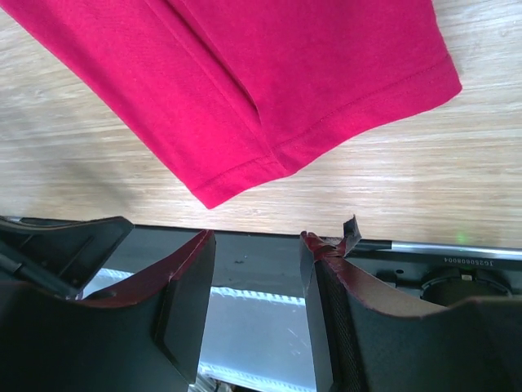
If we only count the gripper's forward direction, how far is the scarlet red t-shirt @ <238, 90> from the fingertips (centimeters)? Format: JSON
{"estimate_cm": 10.8}

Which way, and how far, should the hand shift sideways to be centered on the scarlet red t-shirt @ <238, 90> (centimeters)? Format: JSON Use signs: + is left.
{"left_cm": 1.4}

